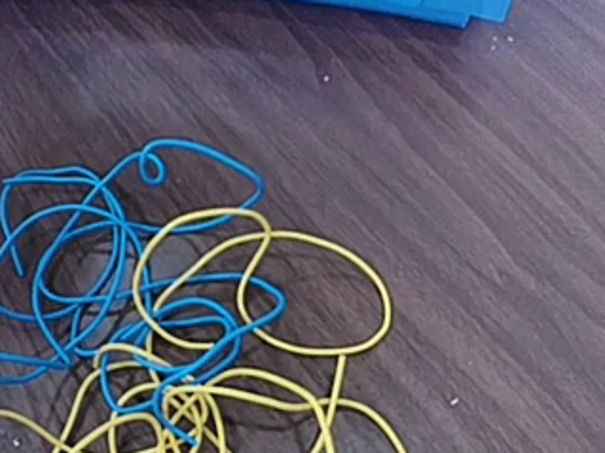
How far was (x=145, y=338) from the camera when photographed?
0.204 meters

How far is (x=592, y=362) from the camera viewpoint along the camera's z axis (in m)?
0.218

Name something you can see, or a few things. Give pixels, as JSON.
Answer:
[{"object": "blue cable", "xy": [35, 266]}]

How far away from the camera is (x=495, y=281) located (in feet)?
0.765

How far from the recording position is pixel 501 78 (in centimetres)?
28.9

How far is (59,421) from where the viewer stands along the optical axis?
19.6 cm

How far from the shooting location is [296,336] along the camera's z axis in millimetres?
217

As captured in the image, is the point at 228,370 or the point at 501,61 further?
the point at 501,61

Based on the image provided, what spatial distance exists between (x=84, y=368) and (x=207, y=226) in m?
0.069

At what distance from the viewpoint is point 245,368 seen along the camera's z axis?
0.687ft

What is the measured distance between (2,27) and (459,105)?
0.228 metres

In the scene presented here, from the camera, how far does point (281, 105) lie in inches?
10.72

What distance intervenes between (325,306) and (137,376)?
6.9cm

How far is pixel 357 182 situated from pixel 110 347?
0.115 metres

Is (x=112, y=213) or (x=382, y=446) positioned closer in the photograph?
(x=382, y=446)

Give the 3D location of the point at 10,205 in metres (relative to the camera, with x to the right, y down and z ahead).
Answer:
(-0.117, -0.010, 0.241)

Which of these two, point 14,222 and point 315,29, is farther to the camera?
point 315,29

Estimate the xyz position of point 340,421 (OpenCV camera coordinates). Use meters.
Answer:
(0.013, 0.063, 0.203)
